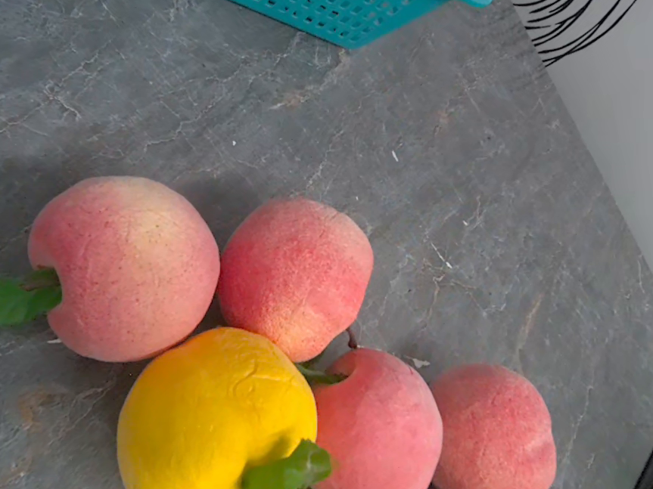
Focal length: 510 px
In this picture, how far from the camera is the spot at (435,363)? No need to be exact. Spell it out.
Thirty-six centimetres.
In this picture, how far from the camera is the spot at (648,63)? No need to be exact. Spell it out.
Sixty-two centimetres.
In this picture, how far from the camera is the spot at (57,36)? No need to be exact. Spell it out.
Twenty-six centimetres.
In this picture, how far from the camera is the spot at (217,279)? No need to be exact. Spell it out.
Twenty-two centimetres.
